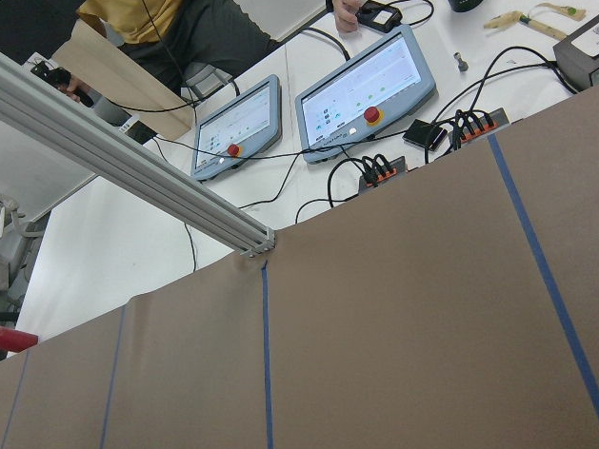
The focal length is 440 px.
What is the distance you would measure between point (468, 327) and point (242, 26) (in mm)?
1243

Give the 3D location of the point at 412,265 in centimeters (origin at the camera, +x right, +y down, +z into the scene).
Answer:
(15.0, 5.5, 58.3)

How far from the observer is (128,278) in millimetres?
1201

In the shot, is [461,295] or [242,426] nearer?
[461,295]

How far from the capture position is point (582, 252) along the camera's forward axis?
468 mm

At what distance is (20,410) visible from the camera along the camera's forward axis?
3.416 feet

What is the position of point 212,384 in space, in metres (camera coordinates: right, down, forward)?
(-0.139, 0.258, 0.708)

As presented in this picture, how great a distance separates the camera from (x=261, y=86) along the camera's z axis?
114.6cm

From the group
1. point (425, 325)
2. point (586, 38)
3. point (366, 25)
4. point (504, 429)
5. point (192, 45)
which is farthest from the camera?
point (192, 45)

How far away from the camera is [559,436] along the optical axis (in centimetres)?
41.3

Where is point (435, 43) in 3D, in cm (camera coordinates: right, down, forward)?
(27.1, -36.1, 87.4)

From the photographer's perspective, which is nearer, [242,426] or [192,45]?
[242,426]

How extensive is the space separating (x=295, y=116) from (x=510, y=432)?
0.805 meters

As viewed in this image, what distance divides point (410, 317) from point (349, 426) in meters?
0.155

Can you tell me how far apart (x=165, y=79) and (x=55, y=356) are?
998 mm

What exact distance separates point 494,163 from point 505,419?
1.020 ft

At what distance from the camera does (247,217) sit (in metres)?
0.705

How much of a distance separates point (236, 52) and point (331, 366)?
1141mm

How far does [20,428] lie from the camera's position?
1.006 m

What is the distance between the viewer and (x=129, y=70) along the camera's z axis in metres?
1.217

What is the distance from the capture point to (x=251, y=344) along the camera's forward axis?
0.693 metres

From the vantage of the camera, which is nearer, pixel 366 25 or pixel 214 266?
pixel 214 266

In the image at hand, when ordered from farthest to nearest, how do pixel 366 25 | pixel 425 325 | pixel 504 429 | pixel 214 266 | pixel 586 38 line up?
pixel 366 25 → pixel 214 266 → pixel 586 38 → pixel 425 325 → pixel 504 429
